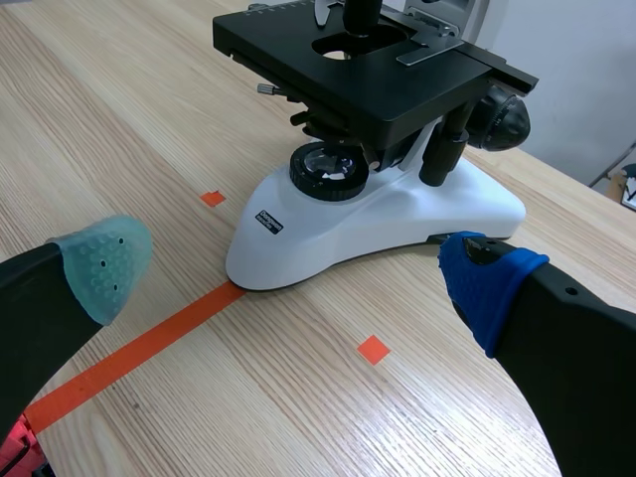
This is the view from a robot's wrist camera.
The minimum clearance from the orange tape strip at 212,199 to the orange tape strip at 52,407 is 96 millimeters.
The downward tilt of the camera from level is 48°.
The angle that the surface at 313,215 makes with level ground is 29°.
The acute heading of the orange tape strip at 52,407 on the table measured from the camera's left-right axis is 45°.
